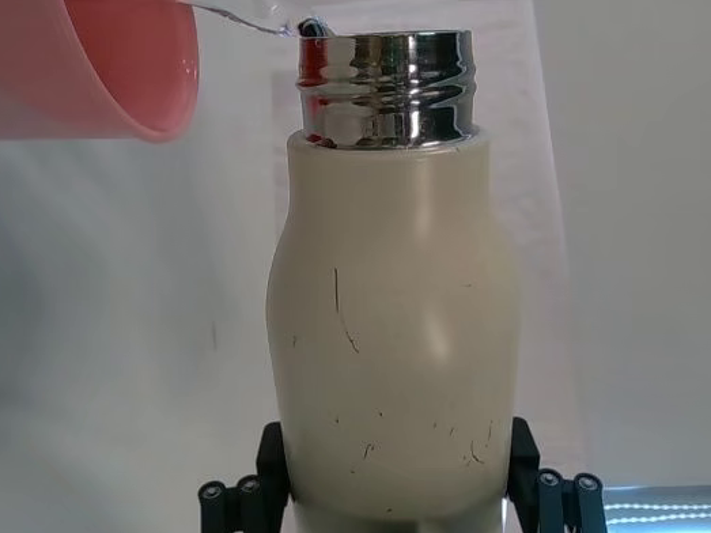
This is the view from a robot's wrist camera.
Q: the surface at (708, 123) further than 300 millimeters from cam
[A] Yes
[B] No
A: [A] Yes
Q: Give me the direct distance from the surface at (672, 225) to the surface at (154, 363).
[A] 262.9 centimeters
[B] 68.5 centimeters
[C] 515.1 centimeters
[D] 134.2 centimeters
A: [B] 68.5 centimeters
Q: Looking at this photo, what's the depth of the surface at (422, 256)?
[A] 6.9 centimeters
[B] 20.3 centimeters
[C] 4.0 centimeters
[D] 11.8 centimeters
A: [D] 11.8 centimeters
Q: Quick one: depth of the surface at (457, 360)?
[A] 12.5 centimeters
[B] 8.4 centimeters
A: [A] 12.5 centimeters
